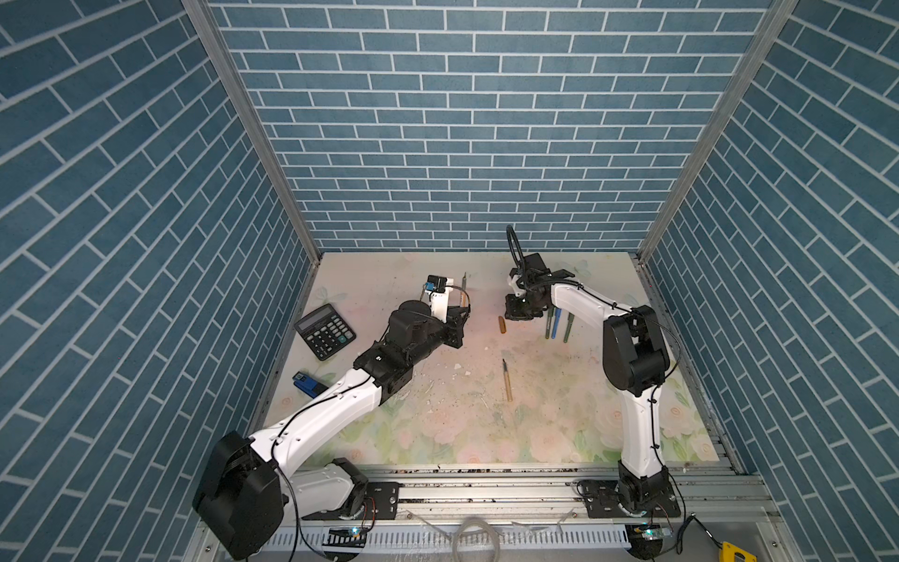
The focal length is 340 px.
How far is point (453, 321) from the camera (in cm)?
67.0
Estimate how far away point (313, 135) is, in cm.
93.1
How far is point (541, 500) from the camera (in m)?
0.766
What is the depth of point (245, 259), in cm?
87.6
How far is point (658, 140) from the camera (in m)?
0.950
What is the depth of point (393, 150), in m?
0.964
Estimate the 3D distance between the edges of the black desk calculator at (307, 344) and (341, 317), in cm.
12.0
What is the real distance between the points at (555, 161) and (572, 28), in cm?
31.6
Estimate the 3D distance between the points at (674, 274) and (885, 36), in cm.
67.0
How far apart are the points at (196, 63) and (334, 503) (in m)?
0.928
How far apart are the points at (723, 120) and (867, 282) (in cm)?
52.0
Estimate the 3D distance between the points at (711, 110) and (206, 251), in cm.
126.3
